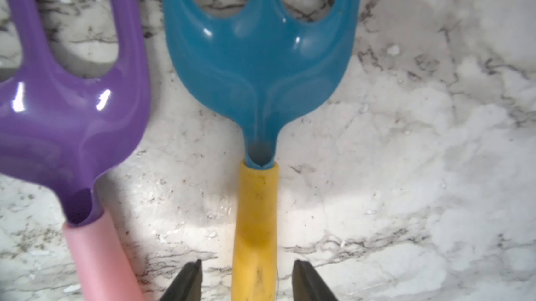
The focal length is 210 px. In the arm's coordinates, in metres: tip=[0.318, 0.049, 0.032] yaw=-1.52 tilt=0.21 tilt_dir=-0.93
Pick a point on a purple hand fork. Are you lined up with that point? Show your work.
Purple hand fork: at (49, 126)
Where the gripper would land: (241, 270)
Gap right in the picture ≈ -0.070 m
Gap up in the picture ≈ 0.063 m
Picture right, in the arm's axes = (cos(yaw), sin(yaw)) = (cos(-1.52), sin(-1.52)) = (0.051, -0.999)
Picture up, in the arm's axes = (-sin(yaw), cos(yaw)) = (0.999, 0.051)
Move = gap right * picture right + gap up * picture up = -0.070 * (0.051, -0.999) + 0.063 * (0.999, 0.051) = (0.059, 0.073) m
Goal = tip + move = (0.318, 0.049) + (0.059, 0.073) = (0.377, 0.122) m
Length of the move = sqrt(0.059^2 + 0.073^2) = 0.094 m
Lined up (within 0.02 m)? 0.094 >= 0.02, so no
